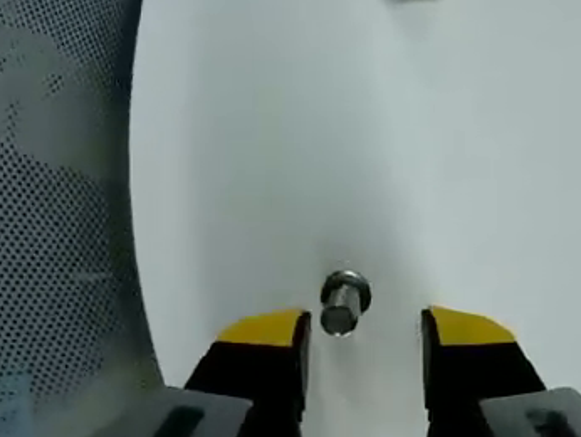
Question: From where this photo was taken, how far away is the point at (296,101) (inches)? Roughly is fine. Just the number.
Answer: 6

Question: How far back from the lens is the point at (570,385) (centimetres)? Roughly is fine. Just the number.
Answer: 12

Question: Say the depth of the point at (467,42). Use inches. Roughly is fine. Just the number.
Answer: 6

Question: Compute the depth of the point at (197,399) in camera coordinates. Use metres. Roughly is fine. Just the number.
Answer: 0.07

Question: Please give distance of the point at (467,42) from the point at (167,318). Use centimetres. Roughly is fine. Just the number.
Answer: 20

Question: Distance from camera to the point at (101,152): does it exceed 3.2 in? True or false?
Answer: True

